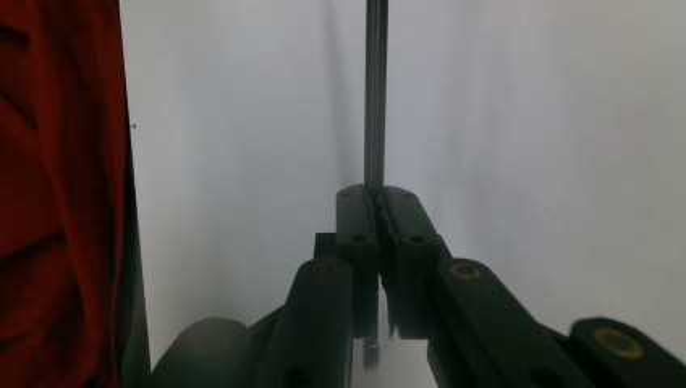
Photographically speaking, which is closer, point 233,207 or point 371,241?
point 371,241

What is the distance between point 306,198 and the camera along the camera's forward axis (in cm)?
16.1

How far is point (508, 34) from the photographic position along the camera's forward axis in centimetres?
15.5

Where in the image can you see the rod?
(374,97)

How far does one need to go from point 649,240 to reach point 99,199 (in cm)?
29.2

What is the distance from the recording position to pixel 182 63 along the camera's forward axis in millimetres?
171

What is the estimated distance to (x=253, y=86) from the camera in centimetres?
16.6

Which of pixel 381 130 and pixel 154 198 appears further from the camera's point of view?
pixel 154 198

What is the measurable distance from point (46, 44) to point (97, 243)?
128mm

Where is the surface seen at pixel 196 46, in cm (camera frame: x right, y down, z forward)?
(-7.1, -7.2, 17.0)

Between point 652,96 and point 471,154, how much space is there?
0.078 m

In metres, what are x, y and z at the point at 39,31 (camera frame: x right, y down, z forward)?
(-0.188, -0.100, 0.217)

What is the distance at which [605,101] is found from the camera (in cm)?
14.9

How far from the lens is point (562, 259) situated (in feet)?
0.486

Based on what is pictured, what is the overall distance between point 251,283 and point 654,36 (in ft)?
0.674

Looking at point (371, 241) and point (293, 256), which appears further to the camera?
point (293, 256)

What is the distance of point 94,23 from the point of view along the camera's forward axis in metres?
0.242

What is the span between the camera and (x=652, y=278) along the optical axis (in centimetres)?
14.4
